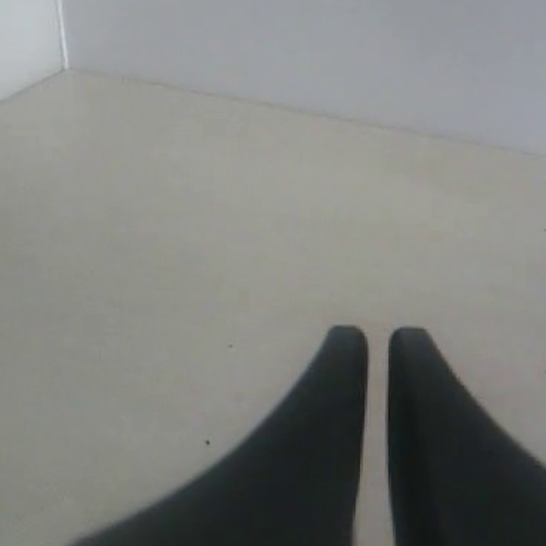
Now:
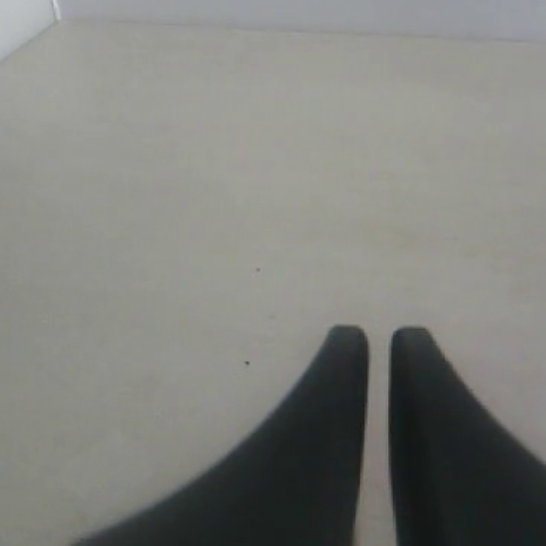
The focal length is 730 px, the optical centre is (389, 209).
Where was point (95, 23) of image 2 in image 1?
[99, 75]
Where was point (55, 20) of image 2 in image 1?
[63, 68]
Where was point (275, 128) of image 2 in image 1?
[263, 202]
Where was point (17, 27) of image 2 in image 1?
[21, 70]
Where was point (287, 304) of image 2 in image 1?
[255, 383]
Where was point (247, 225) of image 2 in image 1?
[224, 296]
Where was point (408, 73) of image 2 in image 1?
[397, 164]
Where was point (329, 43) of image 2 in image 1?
[324, 125]
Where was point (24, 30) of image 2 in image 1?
[28, 73]
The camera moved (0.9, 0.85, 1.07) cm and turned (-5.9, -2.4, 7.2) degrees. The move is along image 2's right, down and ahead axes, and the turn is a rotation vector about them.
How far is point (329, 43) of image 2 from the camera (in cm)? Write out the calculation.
In image 1: (324, 125)
Lens distortion: small
Corrected for the turn = (324, 125) rotated by (5.9, 2.4, -7.2) degrees = (339, 55)
Shift in y = 55 - 43 = 12 px
Pixels from centre = 55 - 209 = -154 px
Depth = (focal length * move down - pixels from centre * move ahead) / shift = (730 * 0.85 - (-154) * 1.07) / 12 = (620.5 - (-164.78)) / 12 = 785.28 / 12 = 65.4 cm
